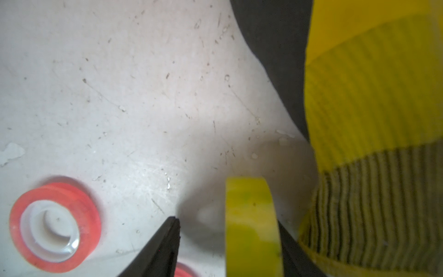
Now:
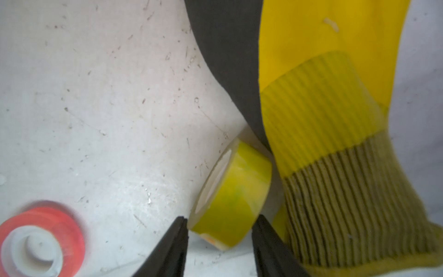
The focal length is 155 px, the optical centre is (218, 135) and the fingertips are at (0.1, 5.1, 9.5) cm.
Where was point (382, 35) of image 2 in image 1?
out of view
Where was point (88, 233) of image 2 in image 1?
[105, 214]
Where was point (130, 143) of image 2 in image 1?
[151, 122]
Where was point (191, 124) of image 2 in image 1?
[219, 106]
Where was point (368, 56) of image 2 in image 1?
out of view
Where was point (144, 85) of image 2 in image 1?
[169, 58]
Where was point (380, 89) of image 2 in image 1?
out of view
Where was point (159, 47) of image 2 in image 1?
[187, 13]
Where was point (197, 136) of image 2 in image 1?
[225, 120]
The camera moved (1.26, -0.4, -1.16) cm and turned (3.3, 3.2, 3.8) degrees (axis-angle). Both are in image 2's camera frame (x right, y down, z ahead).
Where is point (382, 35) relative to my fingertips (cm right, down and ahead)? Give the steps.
In image 1: out of view, so can't triangulate
Depth by eye ≈ 8.0 cm
Right of the camera ≈ 8.5 cm
Down from the camera ≈ -4.8 cm
From the fingertips = (right, down, depth) - fingertips = (8.5, -4.8, 8.0) - (0.1, 5.1, 9.5) = (8.4, -9.9, -1.5) cm
Is that point where the fingertips would close? no
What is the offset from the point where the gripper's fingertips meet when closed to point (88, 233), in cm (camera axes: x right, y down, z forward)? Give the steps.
In image 1: (105, 214)
Lens distortion: small
With the camera's turn undone = (105, 214) rotated by (-3.3, -3.2, -3.8) degrees = (93, 238)
Parallax in x = 93 - 88 = 5 px, too small to triangulate
Depth by eye ≈ 10.7 cm
Right of the camera ≈ -9.0 cm
Down from the camera ≈ 6.4 cm
From the fingertips = (right, down, depth) - fingertips = (-9.0, 6.4, 10.7) - (0.1, 5.1, 9.5) = (-9.1, 1.3, 1.2) cm
Is that point where the fingertips would close? no
